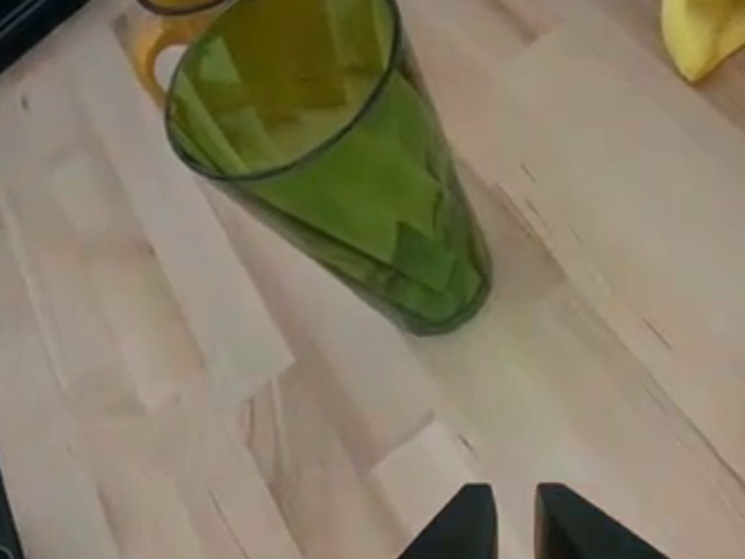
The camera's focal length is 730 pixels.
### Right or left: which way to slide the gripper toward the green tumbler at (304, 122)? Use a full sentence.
From the hand's current position, the green tumbler at (304, 122) is to the left.

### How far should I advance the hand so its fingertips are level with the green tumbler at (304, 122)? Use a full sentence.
For the fingertips to be even with the green tumbler at (304, 122), the arm must advance 8.9 inches.

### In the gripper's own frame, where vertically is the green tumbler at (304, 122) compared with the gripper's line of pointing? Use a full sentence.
Seen from the wrist camera, the green tumbler at (304, 122) sits off the gripper axis vertically, at 2.1 inches up.

